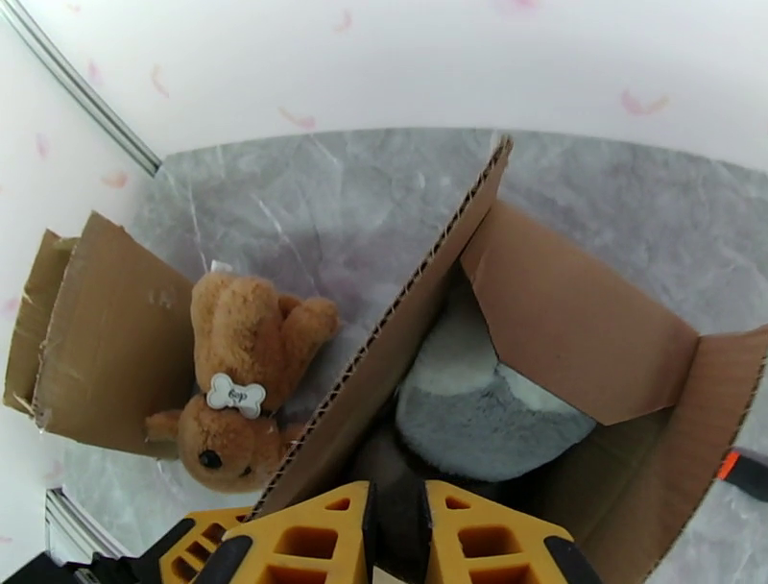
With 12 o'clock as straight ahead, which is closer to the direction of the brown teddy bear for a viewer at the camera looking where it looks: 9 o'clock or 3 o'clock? 9 o'clock
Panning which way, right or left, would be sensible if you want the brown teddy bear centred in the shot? left
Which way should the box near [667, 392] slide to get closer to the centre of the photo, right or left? left
